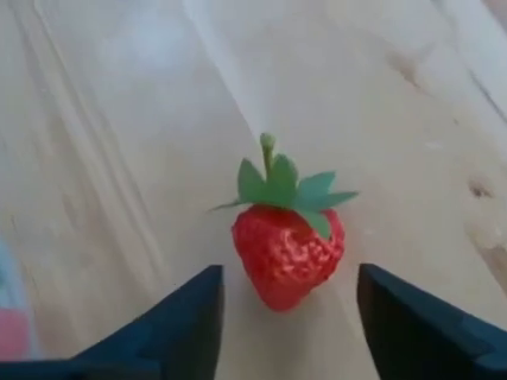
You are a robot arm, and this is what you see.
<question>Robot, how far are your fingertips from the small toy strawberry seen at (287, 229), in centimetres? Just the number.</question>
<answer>1.7</answer>
